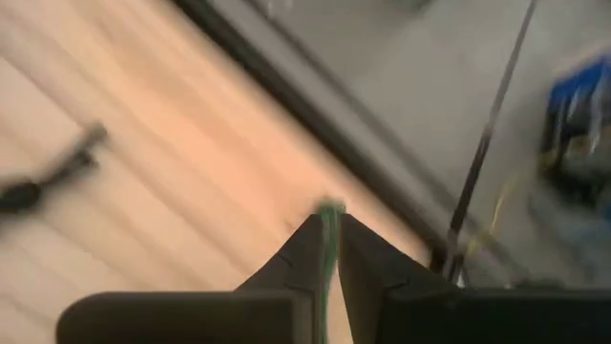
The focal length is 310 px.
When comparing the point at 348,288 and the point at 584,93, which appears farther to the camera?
the point at 584,93

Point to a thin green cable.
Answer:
(330, 229)

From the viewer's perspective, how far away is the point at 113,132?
0.715ft

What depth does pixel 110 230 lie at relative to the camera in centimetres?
19.8

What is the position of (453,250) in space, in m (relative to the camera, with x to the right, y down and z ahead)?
(0.152, 0.077, 0.312)

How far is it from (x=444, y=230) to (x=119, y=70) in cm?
32.6

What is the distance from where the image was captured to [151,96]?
0.786ft

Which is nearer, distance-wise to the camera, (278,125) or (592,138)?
(278,125)

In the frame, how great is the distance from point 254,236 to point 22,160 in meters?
0.155

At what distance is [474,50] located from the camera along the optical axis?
8.065 feet

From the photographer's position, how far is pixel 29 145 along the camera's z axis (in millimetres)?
193

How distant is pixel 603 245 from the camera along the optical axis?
2.266 m

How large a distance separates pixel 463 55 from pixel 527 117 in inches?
30.36

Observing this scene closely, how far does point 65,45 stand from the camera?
223mm

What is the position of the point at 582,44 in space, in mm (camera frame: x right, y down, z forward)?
(2918, -1357, 3220)

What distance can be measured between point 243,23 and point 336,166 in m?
0.158

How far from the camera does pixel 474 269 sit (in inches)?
12.40

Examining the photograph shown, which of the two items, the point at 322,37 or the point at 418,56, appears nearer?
the point at 322,37
